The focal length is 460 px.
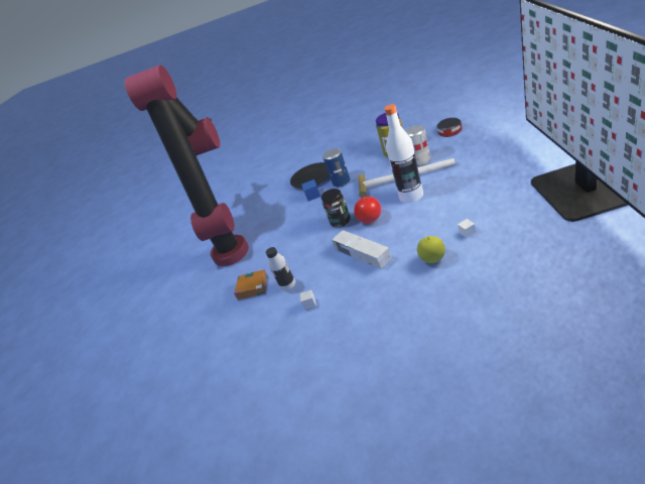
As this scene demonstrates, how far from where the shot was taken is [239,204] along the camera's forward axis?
1745mm

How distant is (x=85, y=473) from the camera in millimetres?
1020

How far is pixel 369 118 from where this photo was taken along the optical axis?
6.431ft

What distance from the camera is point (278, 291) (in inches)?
50.51

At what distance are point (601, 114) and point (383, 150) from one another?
0.764 m

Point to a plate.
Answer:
(309, 173)

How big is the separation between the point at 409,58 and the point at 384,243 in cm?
144.0

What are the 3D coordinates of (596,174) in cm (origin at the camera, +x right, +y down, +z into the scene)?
(65.0, -15.9, 108.7)

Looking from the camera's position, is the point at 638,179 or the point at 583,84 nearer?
the point at 638,179

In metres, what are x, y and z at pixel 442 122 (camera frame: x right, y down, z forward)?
(0.435, -0.432, 1.654)

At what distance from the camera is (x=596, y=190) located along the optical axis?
1178mm

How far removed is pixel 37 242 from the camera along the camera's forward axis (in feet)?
6.793

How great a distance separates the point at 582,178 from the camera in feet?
3.876

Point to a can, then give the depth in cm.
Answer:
[336, 167], 155.4 cm

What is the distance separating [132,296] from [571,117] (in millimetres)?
1372

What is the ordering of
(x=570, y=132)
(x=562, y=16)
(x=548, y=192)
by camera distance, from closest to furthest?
(x=562, y=16)
(x=570, y=132)
(x=548, y=192)

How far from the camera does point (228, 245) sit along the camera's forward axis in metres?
1.441

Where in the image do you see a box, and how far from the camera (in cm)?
(251, 284), 130.2 cm

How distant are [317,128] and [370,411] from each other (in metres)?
1.421

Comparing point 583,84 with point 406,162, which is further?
point 406,162
